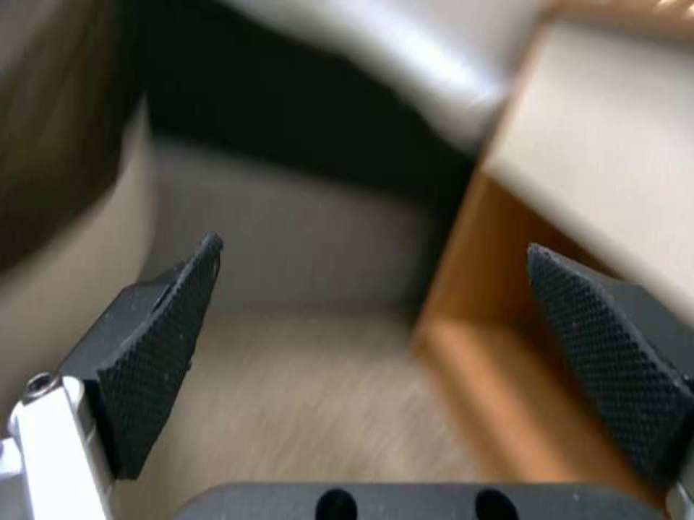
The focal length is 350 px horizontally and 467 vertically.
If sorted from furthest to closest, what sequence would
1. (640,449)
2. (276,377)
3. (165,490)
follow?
(276,377) → (165,490) → (640,449)

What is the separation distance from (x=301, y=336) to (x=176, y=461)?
0.159 metres

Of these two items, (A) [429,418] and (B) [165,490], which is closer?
(B) [165,490]

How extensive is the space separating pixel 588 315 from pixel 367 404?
0.287 meters

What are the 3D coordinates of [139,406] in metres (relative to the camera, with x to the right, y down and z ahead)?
(-0.048, 0.026, 0.080)

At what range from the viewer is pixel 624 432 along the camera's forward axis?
79 millimetres

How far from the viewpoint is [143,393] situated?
0.082 meters

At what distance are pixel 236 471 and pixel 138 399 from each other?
21.3 centimetres

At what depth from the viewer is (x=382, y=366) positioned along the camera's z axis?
1.322 feet

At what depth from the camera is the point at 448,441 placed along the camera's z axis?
0.365m

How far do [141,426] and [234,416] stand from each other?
228 millimetres

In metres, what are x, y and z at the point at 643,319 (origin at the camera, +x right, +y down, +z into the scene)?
(0.070, 0.011, 0.081)

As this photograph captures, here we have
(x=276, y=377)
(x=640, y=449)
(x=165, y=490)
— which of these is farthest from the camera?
(x=276, y=377)

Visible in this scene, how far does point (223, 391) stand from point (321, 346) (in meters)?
0.115

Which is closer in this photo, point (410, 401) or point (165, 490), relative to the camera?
point (165, 490)

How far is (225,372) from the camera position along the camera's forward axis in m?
0.318

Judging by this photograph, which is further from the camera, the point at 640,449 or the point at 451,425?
the point at 451,425

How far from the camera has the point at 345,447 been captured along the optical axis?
1.030 feet

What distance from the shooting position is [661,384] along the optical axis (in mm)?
70

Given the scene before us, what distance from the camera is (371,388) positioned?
0.374 meters

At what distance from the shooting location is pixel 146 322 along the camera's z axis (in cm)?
8.4

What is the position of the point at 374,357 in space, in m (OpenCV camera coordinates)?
(0.031, 0.086, 0.406)

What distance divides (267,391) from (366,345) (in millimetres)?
136
